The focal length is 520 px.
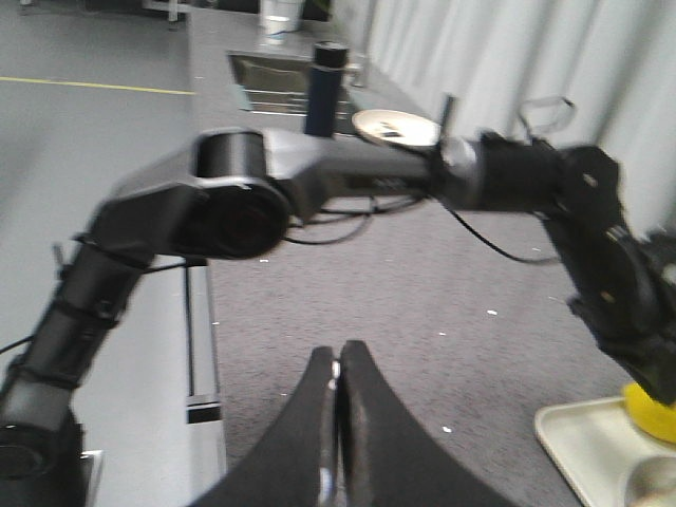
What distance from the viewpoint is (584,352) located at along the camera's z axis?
2.249ft

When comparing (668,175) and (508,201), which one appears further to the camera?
(668,175)

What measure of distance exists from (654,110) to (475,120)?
0.477m

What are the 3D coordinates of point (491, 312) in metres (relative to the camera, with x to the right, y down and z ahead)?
(0.219, 0.099, 0.728)

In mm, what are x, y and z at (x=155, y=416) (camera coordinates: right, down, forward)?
(-513, 503, 1503)

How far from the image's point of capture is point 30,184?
245.9cm

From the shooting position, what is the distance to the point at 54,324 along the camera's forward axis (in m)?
0.404

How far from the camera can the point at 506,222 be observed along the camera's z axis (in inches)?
38.36

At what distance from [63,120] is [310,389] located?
349.8 centimetres

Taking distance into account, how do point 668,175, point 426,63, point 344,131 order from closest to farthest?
1. point 668,175
2. point 344,131
3. point 426,63

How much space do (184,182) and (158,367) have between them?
4.849 feet

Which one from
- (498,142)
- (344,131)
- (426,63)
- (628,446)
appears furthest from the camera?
(426,63)

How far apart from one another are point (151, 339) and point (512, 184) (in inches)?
63.52

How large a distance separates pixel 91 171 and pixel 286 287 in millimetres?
2319

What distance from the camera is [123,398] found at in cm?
153.7

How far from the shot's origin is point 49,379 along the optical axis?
413 millimetres

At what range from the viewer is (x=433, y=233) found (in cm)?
89.3

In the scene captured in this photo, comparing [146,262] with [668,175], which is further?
[668,175]

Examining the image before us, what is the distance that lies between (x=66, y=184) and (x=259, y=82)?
1496mm

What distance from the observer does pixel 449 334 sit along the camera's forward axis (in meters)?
0.673

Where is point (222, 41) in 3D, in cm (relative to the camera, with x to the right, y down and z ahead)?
(-39.4, -70.0, 183.4)

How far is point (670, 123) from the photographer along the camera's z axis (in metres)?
0.748
